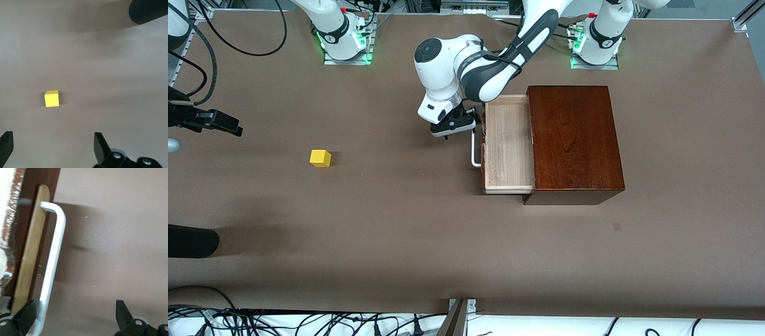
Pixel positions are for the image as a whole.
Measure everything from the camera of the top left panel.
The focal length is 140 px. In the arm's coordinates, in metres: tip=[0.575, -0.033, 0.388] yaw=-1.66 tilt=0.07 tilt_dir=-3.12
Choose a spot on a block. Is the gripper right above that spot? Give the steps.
Block: at (51, 98)
Going straight down, the gripper lands at: (59, 82)
Gap right in the image: about -0.029 m
Gap up in the image: about -0.052 m
Image right, in the arm's axes = (cos(yaw), sin(yaw)) = (cos(-1.66), sin(-1.66)) = (-0.089, -0.996)
Image up, in the arm's axes = (-sin(yaw), cos(yaw)) = (0.996, -0.089)
Move = gap right * image right + gap up * image up = -0.029 * (-0.089, -0.996) + (-0.052) * (0.996, -0.089) = (-0.049, 0.034) m
New position = tip + move = (0.575, -0.033) + (-0.049, 0.034) = (0.526, 0.001) m
Distance to move = sqrt((-0.049)^2 + 0.034^2) = 0.060 m
Lined up (within 0.02 m)? 0.060 >= 0.02, so no
